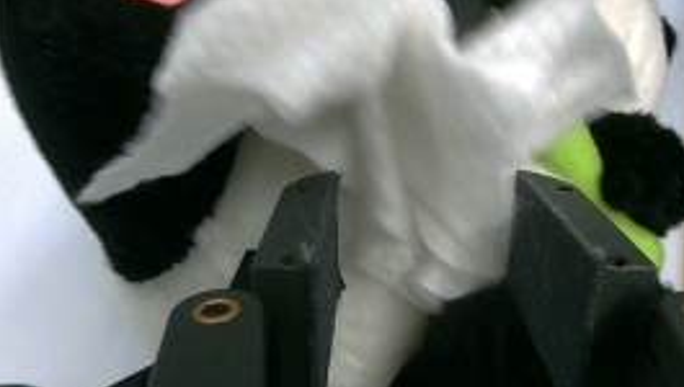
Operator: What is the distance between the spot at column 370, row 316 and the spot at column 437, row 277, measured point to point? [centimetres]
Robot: approx 1.8 cm
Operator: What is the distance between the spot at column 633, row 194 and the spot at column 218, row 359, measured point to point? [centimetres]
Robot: approx 10.9 cm
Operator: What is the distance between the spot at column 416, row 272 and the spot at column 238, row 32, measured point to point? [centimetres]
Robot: approx 6.1 cm
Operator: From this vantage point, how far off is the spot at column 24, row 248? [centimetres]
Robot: Around 21.1 cm.
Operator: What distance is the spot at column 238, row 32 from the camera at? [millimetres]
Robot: 98 mm from the camera.
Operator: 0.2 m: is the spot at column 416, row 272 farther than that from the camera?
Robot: no
